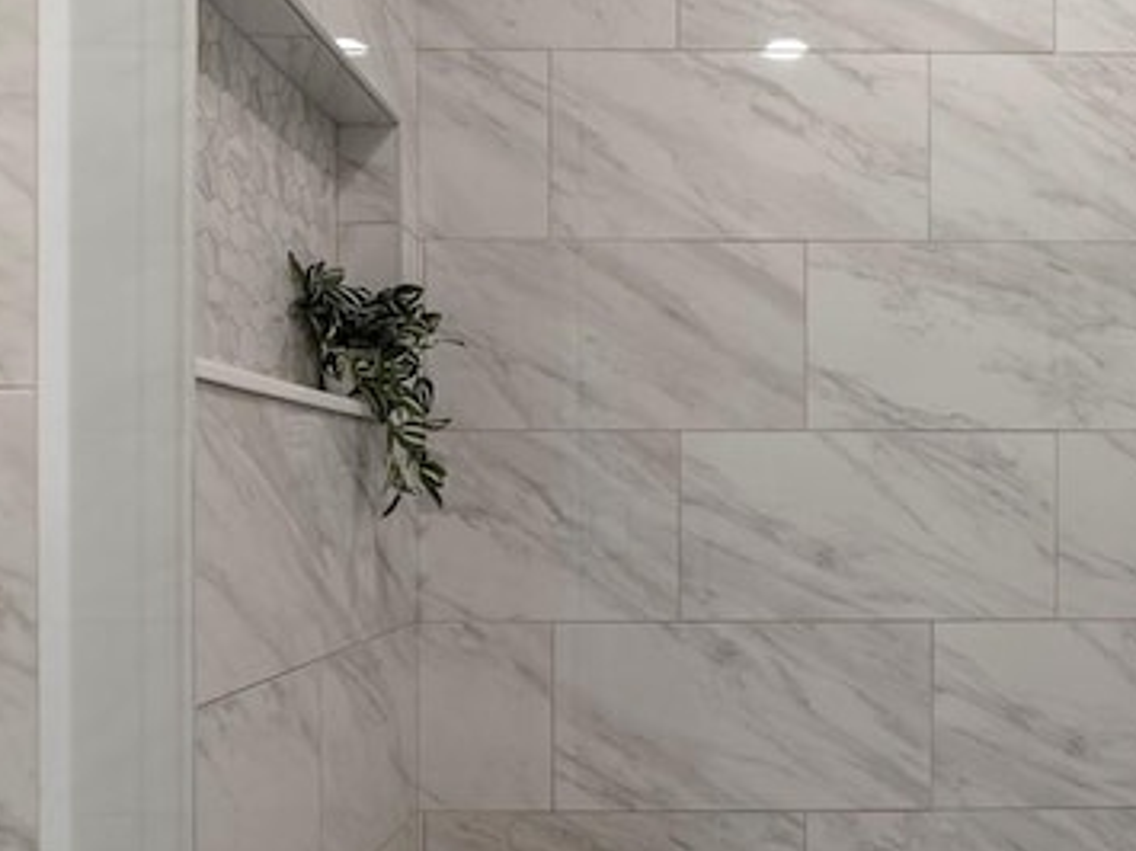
Prompt: How far does the greenery sprig extend at its longest? In m, please. Digits only.
Response: 0.32

Prompt: How far does the camera sit from the greenery sprig? In m, please. Digits only.
Response: 1.77

